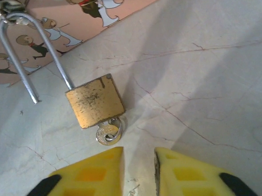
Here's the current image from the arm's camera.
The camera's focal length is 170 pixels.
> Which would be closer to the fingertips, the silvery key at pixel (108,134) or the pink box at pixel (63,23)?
The silvery key
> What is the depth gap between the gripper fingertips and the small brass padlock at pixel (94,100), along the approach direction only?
About 2.1 centimeters
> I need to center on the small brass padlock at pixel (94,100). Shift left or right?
Left
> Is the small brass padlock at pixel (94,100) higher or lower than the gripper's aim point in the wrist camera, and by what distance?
2.2 centimeters up
